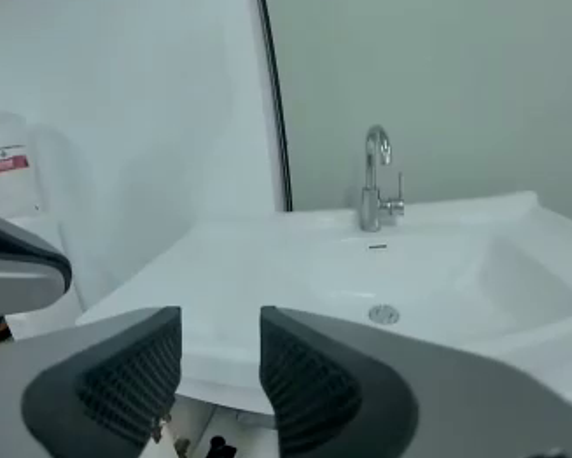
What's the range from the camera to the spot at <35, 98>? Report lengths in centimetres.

Approximately 75.9 cm.

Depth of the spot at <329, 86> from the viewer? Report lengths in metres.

Approximately 0.779 m.

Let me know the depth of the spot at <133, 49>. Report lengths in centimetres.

Approximately 65.9 cm.

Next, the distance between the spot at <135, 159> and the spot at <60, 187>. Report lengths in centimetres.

Approximately 48.6 cm.

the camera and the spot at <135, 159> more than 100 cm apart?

No.

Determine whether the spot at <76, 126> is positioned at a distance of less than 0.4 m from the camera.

No.

